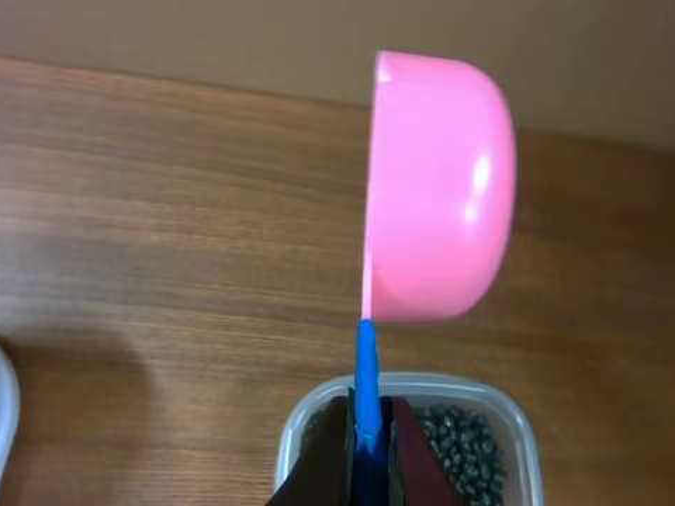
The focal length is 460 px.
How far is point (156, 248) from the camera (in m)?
0.374
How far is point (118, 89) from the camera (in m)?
0.431
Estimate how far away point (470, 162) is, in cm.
10.0
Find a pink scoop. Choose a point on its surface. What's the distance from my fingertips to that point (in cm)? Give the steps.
Where the fingertips would meet: at (369, 419), depth ≈ 9.5 cm
Pink scoop: at (442, 145), depth ≈ 10.0 cm
Forward = object depth - fingertip depth = 10.0 - 9.5 = 0.5 cm
Right of the fingertips ≈ 1.6 cm
Down from the fingertips ≈ -5.8 cm
Distance = sqrt(forward^2 + right^2 + down^2) = sqrt(0.5^2 + 1.6^2 + (-5.8)^2) = 6.0 cm
